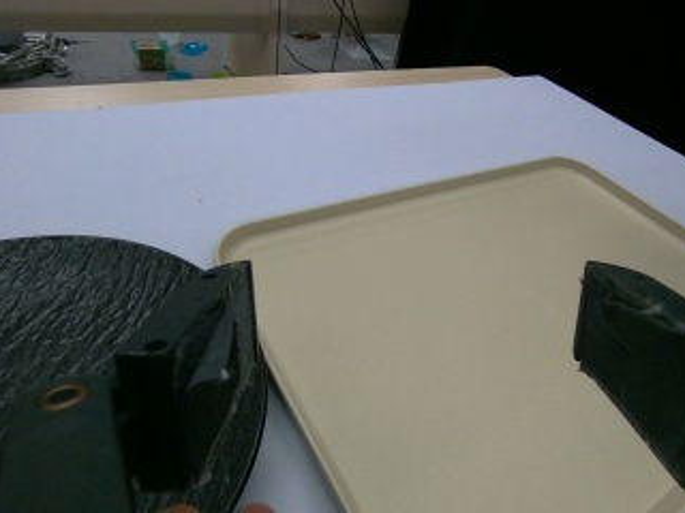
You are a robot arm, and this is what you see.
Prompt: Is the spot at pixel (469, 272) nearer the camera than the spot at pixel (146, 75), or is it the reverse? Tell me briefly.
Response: The spot at pixel (469, 272), by the look of it.

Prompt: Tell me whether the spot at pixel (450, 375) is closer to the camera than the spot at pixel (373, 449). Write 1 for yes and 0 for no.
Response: 0

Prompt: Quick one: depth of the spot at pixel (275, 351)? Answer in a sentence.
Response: It's 25.6 centimetres away.

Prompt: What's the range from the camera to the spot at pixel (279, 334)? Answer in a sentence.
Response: It's roughly 26.5 centimetres from the lens.

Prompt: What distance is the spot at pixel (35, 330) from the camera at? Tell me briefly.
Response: Depth: 24.1 centimetres.

